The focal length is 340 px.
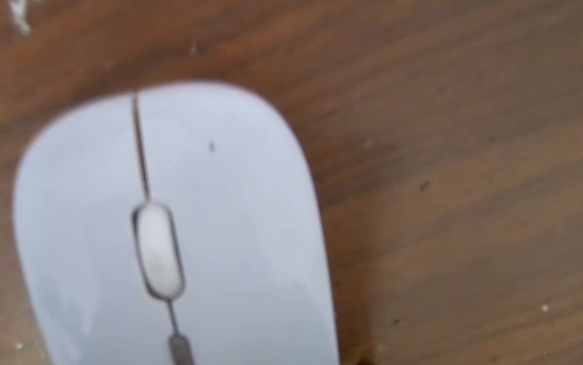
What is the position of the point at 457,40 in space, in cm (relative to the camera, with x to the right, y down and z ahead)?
(3.1, -2.5, 7.4)

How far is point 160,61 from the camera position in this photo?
6.4 centimetres

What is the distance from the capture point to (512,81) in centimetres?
7.9

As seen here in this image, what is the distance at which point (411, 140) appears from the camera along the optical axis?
7.9cm

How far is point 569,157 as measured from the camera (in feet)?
0.286

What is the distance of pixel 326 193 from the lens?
0.260 ft

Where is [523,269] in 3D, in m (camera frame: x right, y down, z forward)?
(0.056, 0.020, 0.095)

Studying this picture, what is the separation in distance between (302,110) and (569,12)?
5.2 cm

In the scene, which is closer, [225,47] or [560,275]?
[225,47]

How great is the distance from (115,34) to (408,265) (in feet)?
0.267

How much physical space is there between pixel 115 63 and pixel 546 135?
3.57 inches

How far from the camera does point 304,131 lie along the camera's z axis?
74mm

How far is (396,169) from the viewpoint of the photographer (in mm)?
80

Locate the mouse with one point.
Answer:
(176, 268)

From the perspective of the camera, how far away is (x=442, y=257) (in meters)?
0.090

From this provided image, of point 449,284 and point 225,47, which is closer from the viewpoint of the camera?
point 225,47

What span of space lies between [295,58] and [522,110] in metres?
0.049
